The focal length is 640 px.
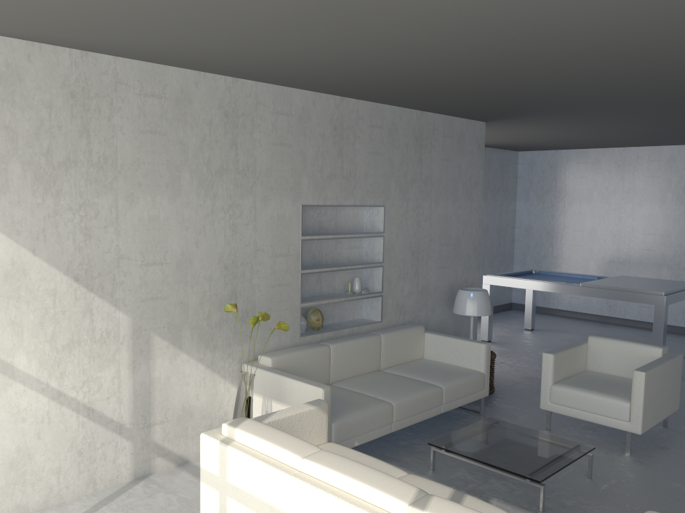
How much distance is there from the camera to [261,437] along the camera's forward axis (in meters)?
2.90

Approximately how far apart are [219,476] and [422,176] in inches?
136

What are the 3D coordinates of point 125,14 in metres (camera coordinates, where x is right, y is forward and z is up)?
(-0.93, 2.77, 1.04)

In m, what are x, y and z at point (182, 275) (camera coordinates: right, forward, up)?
(-1.00, 4.05, -0.12)

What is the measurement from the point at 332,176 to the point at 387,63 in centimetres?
137

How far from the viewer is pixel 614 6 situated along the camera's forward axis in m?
2.54

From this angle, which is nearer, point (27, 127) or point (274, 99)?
point (27, 127)

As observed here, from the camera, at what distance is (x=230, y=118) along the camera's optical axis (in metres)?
4.22

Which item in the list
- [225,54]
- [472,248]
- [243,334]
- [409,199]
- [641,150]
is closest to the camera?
[225,54]

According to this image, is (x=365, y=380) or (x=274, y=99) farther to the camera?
(x=365, y=380)

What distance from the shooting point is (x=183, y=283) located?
406 centimetres

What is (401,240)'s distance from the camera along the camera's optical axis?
5.57m

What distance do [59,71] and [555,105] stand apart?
12.0ft

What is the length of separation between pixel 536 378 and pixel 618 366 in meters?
1.32

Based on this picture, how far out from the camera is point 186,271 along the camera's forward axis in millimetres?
4066

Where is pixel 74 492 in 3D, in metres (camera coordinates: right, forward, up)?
(-1.52, 3.65, -1.34)

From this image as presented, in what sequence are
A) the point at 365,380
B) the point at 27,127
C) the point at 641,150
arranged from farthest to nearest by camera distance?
1. the point at 641,150
2. the point at 365,380
3. the point at 27,127

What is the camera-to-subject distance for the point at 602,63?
3580 mm

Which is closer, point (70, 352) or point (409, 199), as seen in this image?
point (70, 352)

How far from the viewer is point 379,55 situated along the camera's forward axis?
348 centimetres

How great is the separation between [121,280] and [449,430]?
2.64m

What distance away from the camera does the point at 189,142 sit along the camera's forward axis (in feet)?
13.2

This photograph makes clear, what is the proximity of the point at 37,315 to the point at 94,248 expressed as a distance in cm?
47
